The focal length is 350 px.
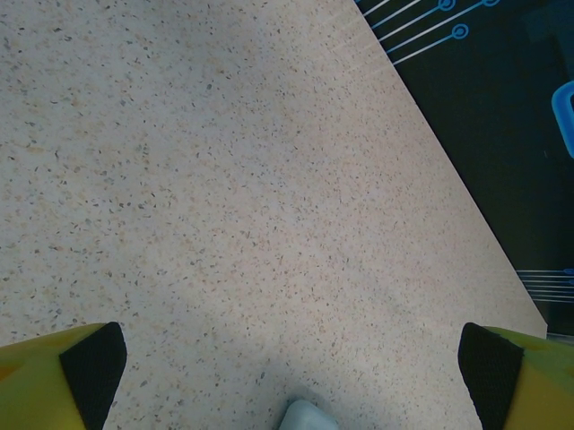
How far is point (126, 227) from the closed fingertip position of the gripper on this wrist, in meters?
0.169

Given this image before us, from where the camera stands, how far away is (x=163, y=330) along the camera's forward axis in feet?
0.765

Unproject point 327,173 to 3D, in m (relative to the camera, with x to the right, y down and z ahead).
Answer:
(0.041, -0.042, 0.354)

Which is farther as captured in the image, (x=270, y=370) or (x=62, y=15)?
(x=270, y=370)

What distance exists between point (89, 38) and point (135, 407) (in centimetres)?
23.5

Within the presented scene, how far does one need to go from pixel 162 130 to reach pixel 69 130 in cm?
5.8

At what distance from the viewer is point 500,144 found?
48.9 centimetres

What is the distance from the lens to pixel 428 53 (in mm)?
432

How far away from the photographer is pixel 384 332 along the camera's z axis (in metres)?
0.390

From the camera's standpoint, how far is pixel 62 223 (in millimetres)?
201

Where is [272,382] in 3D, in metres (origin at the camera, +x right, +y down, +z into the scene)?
(-0.012, 0.139, 0.286)

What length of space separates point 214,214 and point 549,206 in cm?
53.5

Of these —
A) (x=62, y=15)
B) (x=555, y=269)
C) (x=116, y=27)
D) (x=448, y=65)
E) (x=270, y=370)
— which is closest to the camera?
(x=62, y=15)

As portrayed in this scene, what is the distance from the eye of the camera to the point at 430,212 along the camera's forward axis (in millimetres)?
486

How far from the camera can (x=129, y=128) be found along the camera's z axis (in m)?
0.231

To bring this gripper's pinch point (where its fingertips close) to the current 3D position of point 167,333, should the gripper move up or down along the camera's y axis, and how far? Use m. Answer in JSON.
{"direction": "down", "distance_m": 0.046}

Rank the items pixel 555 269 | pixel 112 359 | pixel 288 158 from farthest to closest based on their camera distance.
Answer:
pixel 555 269 > pixel 288 158 > pixel 112 359

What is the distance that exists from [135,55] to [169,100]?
36 millimetres

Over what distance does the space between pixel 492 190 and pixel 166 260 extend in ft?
1.731

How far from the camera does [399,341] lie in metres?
0.408

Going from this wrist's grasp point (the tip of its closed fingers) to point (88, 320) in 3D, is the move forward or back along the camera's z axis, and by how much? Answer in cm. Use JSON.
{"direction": "forward", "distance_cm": 11.2}

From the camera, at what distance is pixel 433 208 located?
0.493 m

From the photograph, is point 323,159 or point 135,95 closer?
point 135,95

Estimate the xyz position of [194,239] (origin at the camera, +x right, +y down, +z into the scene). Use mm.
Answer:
(-67, 18, 254)

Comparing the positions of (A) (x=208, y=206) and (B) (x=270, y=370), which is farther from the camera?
(B) (x=270, y=370)

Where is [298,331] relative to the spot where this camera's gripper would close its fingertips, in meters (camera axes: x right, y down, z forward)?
(0.009, 0.070, 0.216)

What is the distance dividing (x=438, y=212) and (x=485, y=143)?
121 mm
